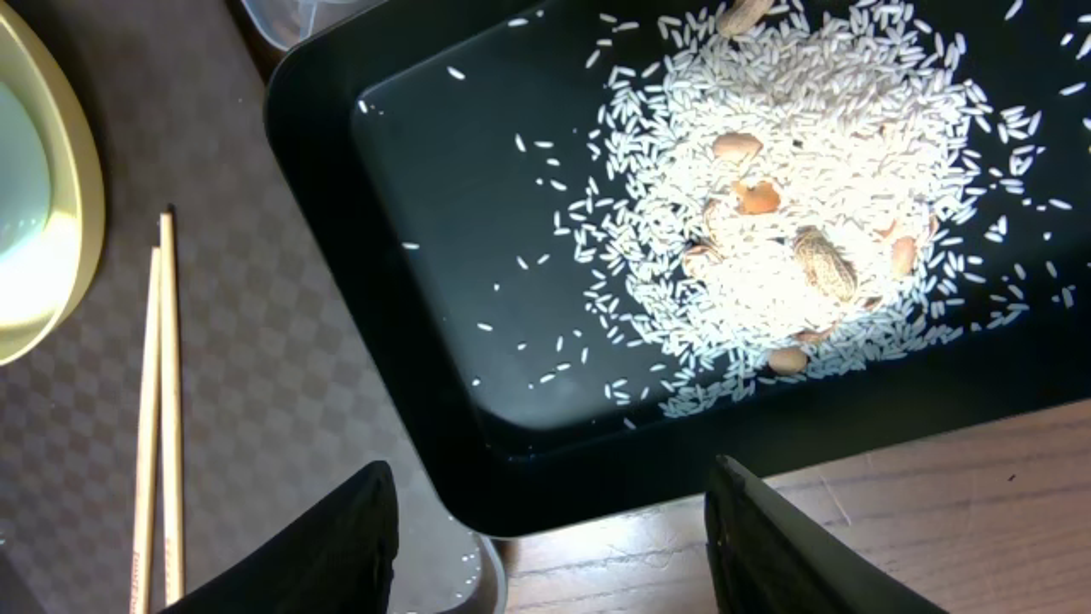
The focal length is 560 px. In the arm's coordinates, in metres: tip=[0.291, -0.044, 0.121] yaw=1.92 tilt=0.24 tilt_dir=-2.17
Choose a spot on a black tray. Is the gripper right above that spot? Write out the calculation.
Black tray: pixel (411, 173)
Where the gripper would land: (590, 317)
Gap right in the image ≈ -0.071 m
Gap up in the image ≈ 0.056 m
Image right, in the arm's axes = (cos(yaw), sin(yaw)) = (cos(1.92), sin(1.92)) = (-0.342, 0.940)
Image up, in the arm's axes = (-sin(yaw), cos(yaw)) = (-0.940, -0.342)
Move = gap right × image right + gap up × image up = -0.071 × (-0.342, 0.940) + 0.056 × (-0.940, -0.342) = (-0.028, -0.086) m
Goal = tip + move = (0.291, -0.044) + (-0.028, -0.086) = (0.263, -0.130) m
Length of the move = √((-0.028)² + (-0.086)²) = 0.090 m
Lined up (within 0.02 m)? 0.090 ≥ 0.02, so no
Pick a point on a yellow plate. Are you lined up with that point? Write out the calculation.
Yellow plate: pixel (46, 275)
Where the gripper would land: (590, 317)
Gap right in the image ≈ -0.254 m
Gap up in the image ≈ 0.010 m
Image right, in the arm's axes = (cos(yaw), sin(yaw)) = (cos(1.92), sin(1.92)) = (-0.342, 0.940)
Image up, in the arm's axes = (-sin(yaw), cos(yaw)) = (-0.940, -0.342)
Move = gap right × image right + gap up × image up = -0.254 × (-0.342, 0.940) + 0.010 × (-0.940, -0.342) = (0.077, -0.242) m
Goal = tip + move = (0.291, -0.044) + (0.077, -0.242) = (0.368, -0.286) m
Length of the move = √(0.077² + (-0.242)²) = 0.254 m
Lined up (within 0.02 m)? 0.254 ≥ 0.02, so no
